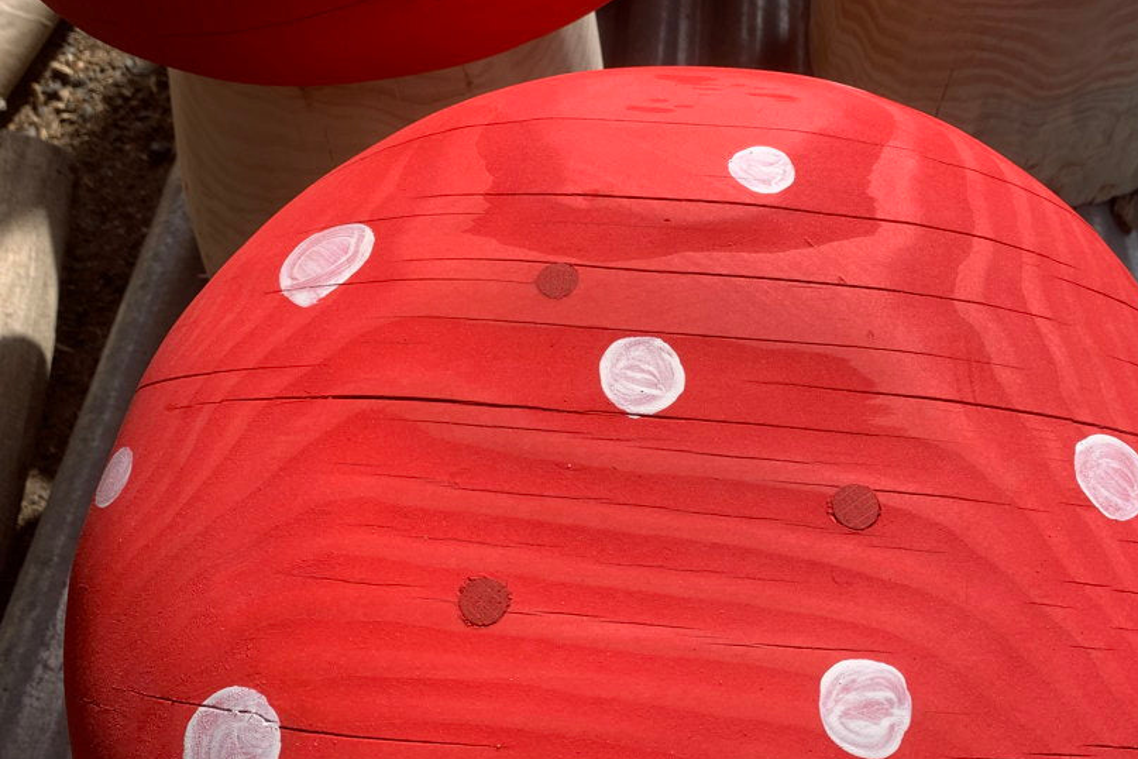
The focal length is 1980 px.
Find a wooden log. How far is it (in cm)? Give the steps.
Pixel: (322, 129)
Opposite edges: (184, 177), (595, 34)
Apparent span = √((595 − 184)² + (177 − 34)²) = 435 px
True span ≈ 19.5 cm
Depth = focal length × true span ÷ apparent span = 1980 × 19.5 ÷ 435 = 88.8 cm
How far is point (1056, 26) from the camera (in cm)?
92.4
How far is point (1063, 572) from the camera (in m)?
0.541
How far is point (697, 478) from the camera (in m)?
0.546
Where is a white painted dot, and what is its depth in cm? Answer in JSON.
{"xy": [230, 748], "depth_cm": 52.3}
